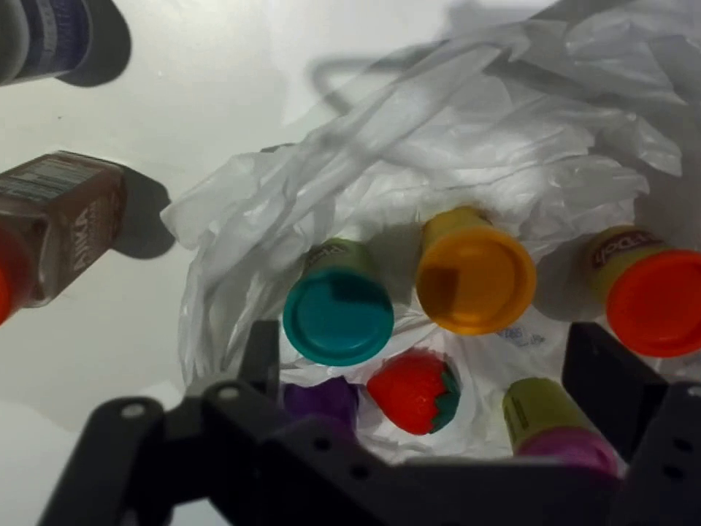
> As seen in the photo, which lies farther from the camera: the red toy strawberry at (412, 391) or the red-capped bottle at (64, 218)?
The red toy strawberry.
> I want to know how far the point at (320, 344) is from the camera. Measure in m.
0.254 m.
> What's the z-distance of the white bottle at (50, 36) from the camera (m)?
0.209 m.
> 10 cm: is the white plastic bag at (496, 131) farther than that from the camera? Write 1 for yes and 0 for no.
1
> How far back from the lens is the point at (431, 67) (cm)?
20.4 cm.
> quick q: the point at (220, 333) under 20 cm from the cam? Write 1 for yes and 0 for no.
0
